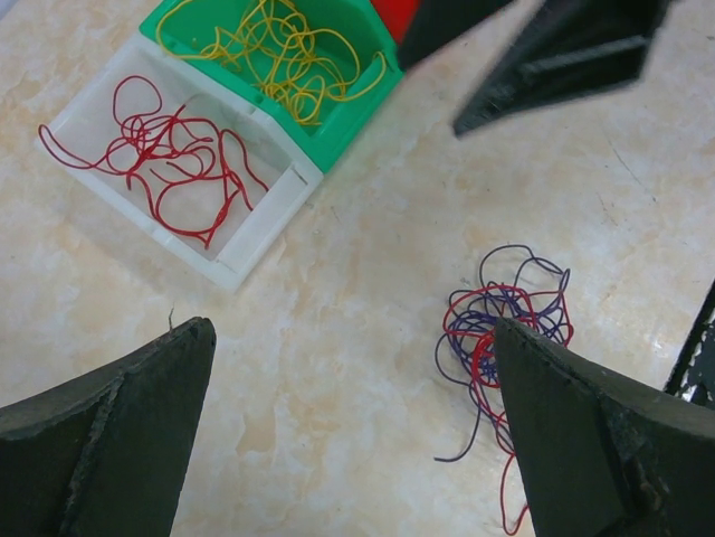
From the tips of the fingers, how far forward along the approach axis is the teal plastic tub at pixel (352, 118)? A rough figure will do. ~26 centimeters
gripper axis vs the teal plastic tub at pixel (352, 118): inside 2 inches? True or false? false
